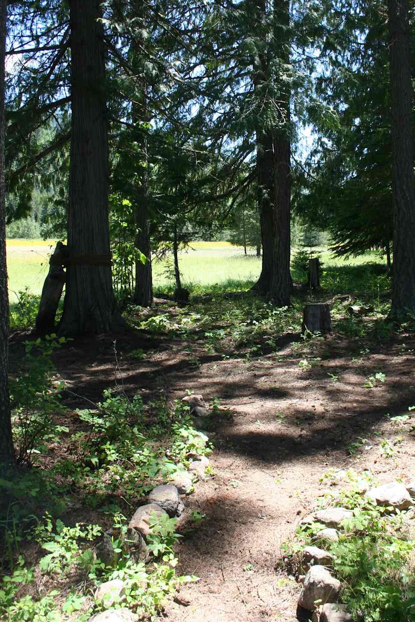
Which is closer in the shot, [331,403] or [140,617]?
[140,617]

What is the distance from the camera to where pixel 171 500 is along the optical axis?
13.2 feet

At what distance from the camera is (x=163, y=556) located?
11.6 ft

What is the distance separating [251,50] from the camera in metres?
7.60

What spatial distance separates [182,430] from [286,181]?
25.4 ft

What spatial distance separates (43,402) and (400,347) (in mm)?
5942

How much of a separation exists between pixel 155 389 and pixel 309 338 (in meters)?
3.48

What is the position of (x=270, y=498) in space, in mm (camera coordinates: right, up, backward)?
(465, -1379, -4210)

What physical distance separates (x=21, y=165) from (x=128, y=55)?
2.84 metres

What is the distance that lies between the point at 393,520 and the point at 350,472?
73 centimetres

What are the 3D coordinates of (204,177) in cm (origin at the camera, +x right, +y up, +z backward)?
(-7, 298, -1235)

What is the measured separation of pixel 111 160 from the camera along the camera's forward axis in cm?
1110

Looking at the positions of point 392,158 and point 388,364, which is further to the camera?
point 392,158

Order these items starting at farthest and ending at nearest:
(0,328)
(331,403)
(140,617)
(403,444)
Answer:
(331,403) > (403,444) > (0,328) > (140,617)

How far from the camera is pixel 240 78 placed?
9.46 meters

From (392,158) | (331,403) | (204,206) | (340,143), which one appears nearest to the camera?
(331,403)

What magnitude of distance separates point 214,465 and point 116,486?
0.92 meters

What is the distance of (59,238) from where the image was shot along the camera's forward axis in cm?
1226

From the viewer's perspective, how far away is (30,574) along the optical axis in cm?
308

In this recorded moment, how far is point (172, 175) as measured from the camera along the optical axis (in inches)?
411

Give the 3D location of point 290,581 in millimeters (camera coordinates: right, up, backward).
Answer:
(480, -1544, -3296)

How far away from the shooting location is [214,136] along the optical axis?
958 centimetres

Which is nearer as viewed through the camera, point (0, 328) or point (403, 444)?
point (0, 328)
